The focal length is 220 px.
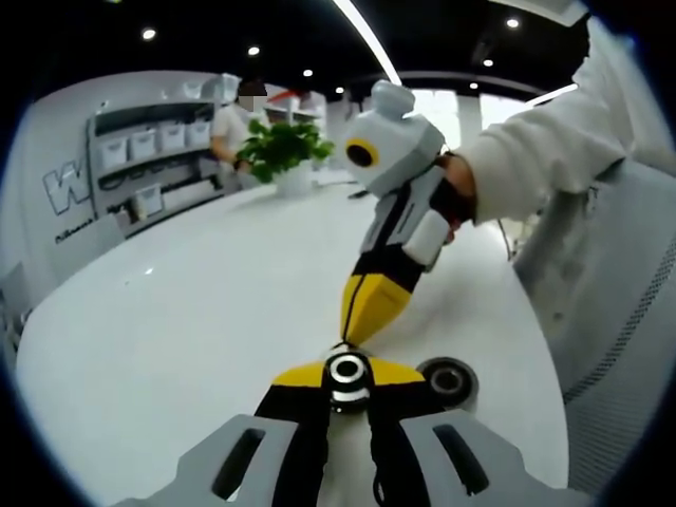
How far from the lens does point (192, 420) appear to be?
94 millimetres

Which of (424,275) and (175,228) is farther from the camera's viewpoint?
(175,228)

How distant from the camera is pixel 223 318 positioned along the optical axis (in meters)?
0.195

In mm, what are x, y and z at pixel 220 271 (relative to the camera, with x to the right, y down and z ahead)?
(-176, 18, 287)

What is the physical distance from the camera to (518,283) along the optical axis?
202 mm

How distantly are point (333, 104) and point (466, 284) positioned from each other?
5615 millimetres

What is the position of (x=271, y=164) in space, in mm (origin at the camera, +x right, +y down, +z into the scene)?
(-245, -328, 696)

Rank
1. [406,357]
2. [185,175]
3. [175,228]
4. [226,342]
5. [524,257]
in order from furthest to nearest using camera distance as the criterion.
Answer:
[185,175], [175,228], [524,257], [226,342], [406,357]

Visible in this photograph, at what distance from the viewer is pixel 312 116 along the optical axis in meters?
3.650

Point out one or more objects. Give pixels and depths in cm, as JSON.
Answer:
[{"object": "small silver metal wheel", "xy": [346, 374], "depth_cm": 11.3}]

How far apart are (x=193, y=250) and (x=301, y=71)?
15.296 ft

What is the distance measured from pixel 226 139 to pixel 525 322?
1.700 m

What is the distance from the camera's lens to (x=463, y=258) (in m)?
0.268

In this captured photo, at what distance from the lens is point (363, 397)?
4.06 inches

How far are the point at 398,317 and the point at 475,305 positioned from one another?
0.078 meters

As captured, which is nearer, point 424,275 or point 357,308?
point 357,308

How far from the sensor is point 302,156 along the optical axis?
27.82 inches

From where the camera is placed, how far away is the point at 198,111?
1.727 metres
